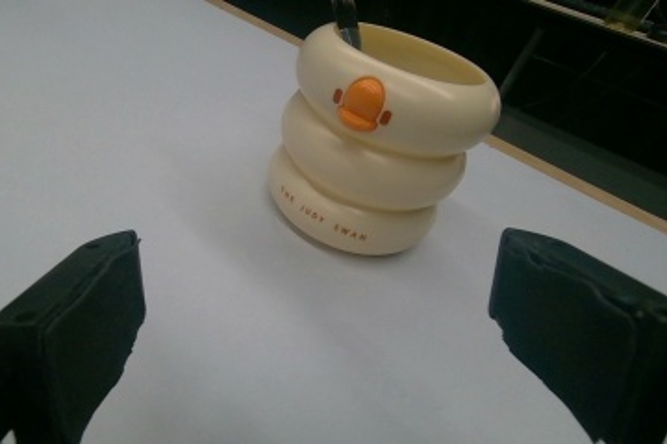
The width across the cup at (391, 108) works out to 95 mm.
